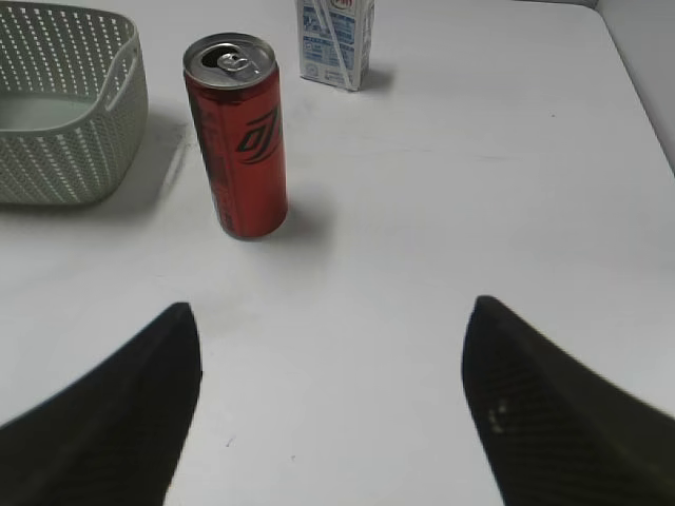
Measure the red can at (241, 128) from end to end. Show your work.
Actual size ≈ 13.9 cm
Edges: (223, 34), (263, 234)
Apparent size = √((263 - 223)² + (234 - 34)²) = 204 px
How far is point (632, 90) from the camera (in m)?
0.479
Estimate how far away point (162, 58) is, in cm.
53.1
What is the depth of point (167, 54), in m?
0.535
